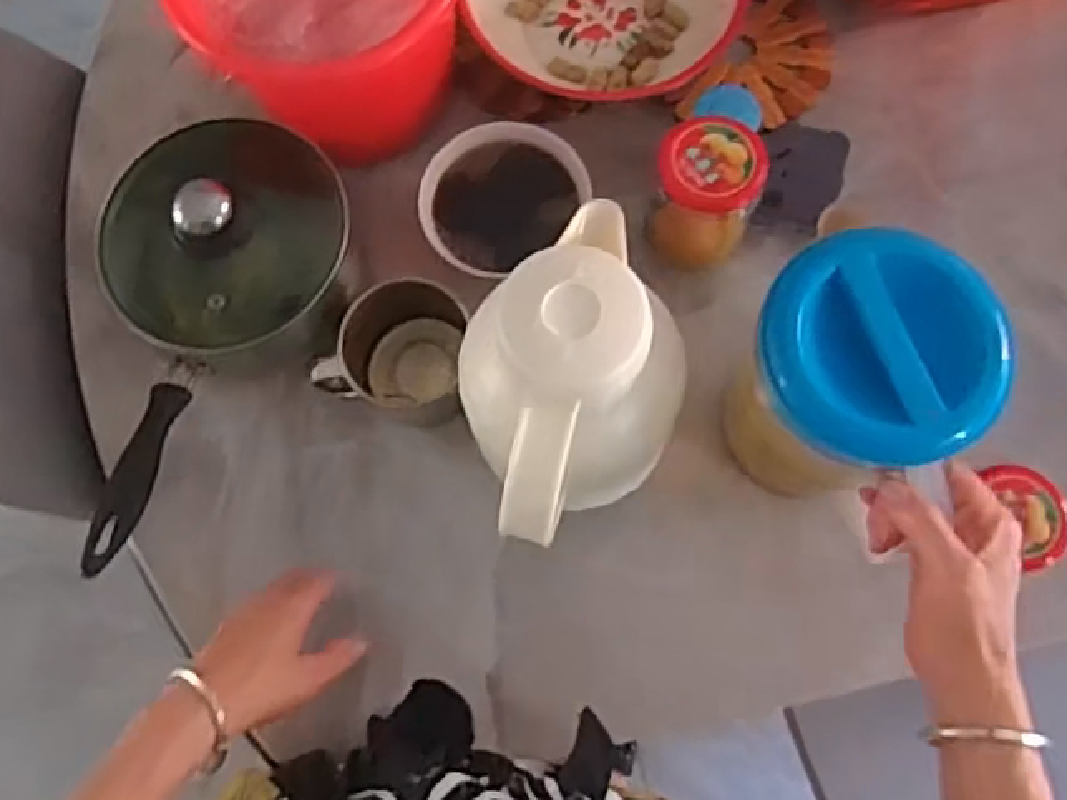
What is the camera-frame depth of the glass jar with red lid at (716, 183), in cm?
68.1
